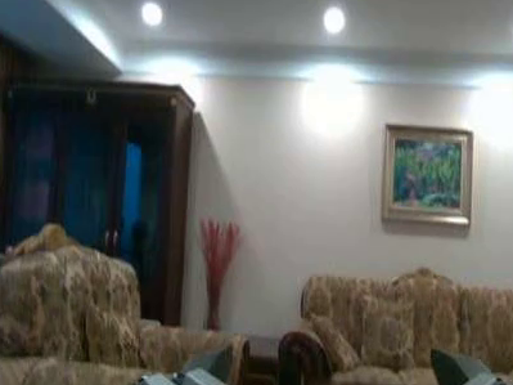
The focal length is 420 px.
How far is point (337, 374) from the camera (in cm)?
280.6
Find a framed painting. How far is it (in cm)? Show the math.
Location: (427, 173)
Edges: (382, 177), (470, 182)
Size in the image = sqrt((470 - 382)**2 + (182 - 177)**2) = 88 px
Physical size ~ 78.5 cm
Distance = focal length * physical size / size in the image = 420 * 78.5 / 88 = 374.7 cm
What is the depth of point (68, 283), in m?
1.770
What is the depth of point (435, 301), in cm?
339.0
